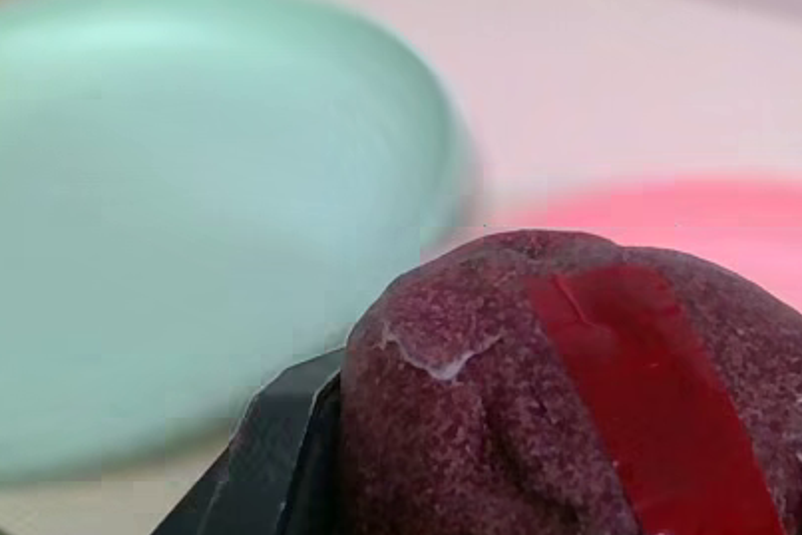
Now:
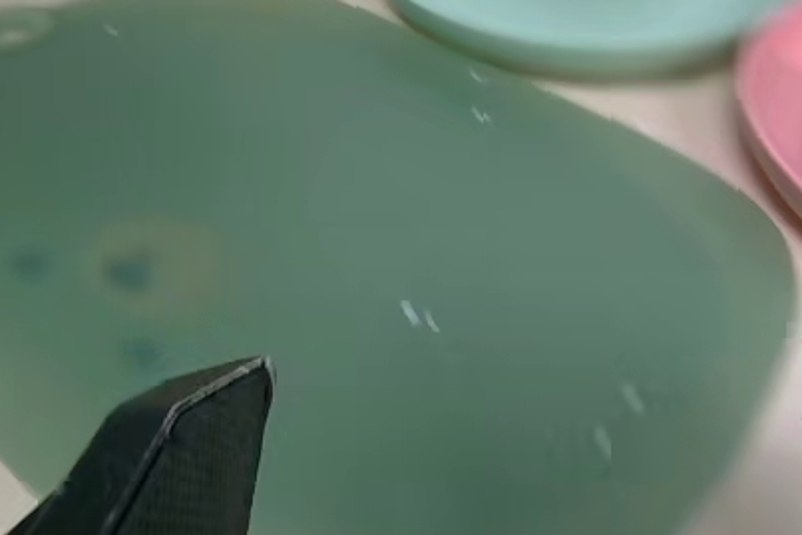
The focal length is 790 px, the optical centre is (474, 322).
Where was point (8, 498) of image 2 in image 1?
out of view
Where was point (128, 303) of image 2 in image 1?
out of view
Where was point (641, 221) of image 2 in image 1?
out of view
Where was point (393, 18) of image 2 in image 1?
out of view
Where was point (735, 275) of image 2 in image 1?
out of view
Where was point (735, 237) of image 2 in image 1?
out of view
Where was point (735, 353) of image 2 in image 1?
out of view
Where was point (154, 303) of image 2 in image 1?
out of view
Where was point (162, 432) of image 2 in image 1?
on the gripper
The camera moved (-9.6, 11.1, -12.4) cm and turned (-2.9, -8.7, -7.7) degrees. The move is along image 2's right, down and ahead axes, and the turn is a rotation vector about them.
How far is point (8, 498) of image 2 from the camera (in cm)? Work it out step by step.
Same point in image 1: out of view, so can't triangulate
Depth by eye ≈ 18.4 cm
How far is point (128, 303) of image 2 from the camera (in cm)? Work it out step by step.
Same point in image 1: out of view, so can't triangulate
Depth by eye ≈ 22.2 cm
